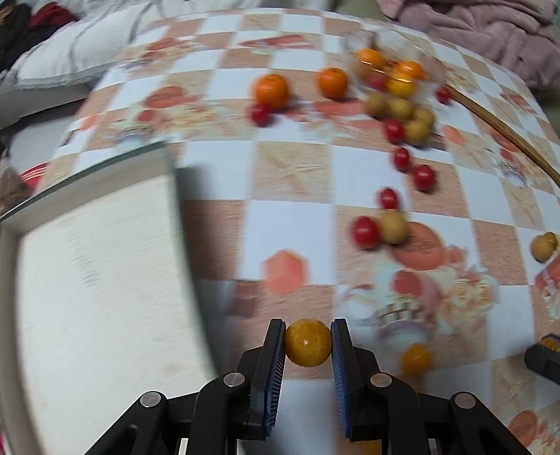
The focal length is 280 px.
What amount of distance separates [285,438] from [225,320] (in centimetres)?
8.7

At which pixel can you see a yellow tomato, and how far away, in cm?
(307,349), 10.3 cm

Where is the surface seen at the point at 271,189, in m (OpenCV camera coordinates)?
(-0.007, -0.030, 0.215)

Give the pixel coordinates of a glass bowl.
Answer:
(391, 70)

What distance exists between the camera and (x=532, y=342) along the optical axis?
0.154 metres

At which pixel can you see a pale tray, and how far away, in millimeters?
(96, 291), 171 millimeters

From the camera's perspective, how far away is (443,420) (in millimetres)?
53

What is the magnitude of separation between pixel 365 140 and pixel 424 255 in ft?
0.392

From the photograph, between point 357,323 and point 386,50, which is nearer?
point 357,323

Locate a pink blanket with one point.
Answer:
[462,5]

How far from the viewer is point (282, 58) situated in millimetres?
307

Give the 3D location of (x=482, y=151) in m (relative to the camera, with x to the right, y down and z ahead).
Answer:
(0.232, -0.097, 0.251)

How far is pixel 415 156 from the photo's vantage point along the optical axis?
0.779 feet

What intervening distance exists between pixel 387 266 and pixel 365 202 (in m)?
0.055

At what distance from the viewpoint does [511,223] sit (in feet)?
0.684

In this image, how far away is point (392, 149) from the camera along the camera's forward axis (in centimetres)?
24.0

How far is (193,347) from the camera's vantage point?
0.520 feet

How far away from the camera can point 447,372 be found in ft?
0.496

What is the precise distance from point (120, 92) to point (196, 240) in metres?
0.256

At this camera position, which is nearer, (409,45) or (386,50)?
(409,45)

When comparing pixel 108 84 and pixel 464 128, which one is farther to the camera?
pixel 108 84
